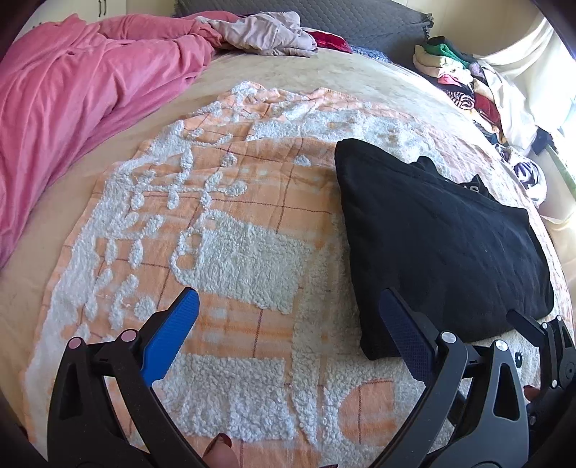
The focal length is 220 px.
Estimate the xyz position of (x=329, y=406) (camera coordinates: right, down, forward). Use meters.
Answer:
(0.028, 0.118, 0.112)

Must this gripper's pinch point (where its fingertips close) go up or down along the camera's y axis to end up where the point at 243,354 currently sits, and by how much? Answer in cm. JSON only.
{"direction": "down", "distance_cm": 5.1}

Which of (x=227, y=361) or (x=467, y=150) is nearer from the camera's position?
(x=227, y=361)

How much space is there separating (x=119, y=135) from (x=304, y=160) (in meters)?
0.334

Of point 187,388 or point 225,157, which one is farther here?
point 225,157

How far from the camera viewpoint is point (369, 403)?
0.112 meters

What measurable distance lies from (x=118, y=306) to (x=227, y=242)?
11.2 cm

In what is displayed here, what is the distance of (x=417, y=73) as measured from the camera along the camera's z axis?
117.2 cm

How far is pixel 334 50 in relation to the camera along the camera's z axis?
1.009 m

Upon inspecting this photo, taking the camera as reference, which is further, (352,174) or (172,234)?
(352,174)

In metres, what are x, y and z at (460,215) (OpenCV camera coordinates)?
(0.207, -0.017, 0.206)

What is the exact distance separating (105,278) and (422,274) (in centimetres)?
27.1

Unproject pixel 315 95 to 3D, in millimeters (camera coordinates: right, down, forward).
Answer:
(57, -266, 382)

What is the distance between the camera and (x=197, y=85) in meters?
0.431

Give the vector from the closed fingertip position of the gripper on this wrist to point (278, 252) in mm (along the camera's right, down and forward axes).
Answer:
(-7, -16, 48)

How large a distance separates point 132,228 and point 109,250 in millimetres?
32

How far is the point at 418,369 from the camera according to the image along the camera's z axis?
0.199 feet

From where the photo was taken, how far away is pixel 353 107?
1.267 feet

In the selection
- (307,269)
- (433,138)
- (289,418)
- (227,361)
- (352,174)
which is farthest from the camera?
(433,138)

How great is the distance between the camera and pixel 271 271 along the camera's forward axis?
16.9 cm

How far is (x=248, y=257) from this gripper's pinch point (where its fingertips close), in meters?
0.053

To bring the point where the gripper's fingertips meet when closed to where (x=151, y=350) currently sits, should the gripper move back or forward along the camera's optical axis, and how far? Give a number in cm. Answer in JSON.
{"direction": "back", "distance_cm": 7.1}

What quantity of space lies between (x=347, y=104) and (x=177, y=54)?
428mm

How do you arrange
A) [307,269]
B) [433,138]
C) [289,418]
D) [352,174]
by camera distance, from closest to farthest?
[289,418]
[307,269]
[352,174]
[433,138]

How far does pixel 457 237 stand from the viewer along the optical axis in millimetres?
180

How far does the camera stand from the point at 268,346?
138 millimetres

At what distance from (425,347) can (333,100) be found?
1.495 ft
